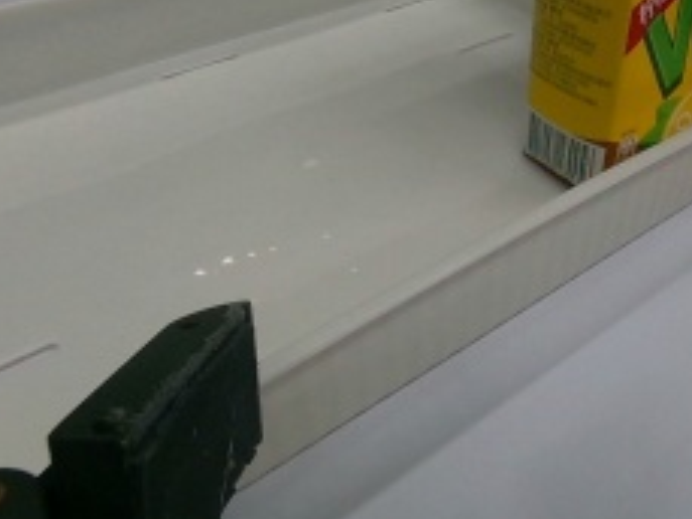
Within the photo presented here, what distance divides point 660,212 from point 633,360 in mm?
60

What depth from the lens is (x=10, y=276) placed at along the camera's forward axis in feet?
0.721

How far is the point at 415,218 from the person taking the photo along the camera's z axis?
226 mm

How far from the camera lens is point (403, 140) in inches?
10.21

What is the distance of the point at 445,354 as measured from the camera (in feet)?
0.600

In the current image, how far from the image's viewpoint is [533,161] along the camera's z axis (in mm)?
245

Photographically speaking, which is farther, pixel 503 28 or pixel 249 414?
pixel 503 28

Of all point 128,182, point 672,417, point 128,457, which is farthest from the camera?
point 128,182

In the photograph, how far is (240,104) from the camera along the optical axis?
283mm

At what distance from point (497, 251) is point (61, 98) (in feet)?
0.671

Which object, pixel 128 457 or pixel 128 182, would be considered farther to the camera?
pixel 128 182

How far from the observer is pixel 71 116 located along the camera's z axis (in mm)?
283

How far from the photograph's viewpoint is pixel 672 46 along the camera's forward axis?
0.638 feet

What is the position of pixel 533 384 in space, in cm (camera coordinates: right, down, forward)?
(5.2, 3.5, 17.6)

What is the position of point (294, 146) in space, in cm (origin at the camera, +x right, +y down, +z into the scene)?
(-1.8, -4.3, 26.0)

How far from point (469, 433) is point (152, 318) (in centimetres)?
9.9

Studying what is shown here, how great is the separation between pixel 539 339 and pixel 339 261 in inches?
2.69

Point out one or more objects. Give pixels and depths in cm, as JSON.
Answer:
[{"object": "tray floor", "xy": [182, 191], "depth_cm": 24.5}]
